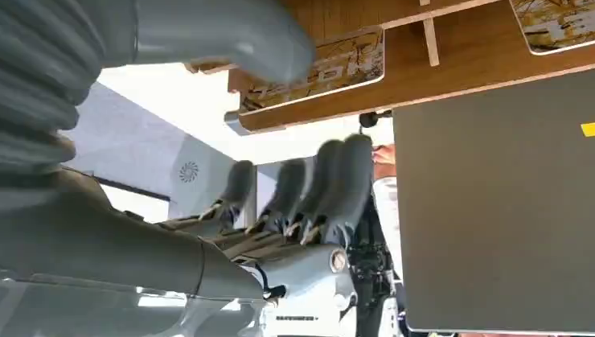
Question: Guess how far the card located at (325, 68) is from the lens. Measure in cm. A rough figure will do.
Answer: About 13 cm from the camera.

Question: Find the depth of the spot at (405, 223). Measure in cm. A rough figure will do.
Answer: The camera is 26 cm from the spot at (405, 223).

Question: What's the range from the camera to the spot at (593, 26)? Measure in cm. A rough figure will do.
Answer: The camera is 9 cm from the spot at (593, 26).

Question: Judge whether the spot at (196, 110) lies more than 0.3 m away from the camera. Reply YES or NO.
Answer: YES.

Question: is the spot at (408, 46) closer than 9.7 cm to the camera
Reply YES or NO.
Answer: NO.

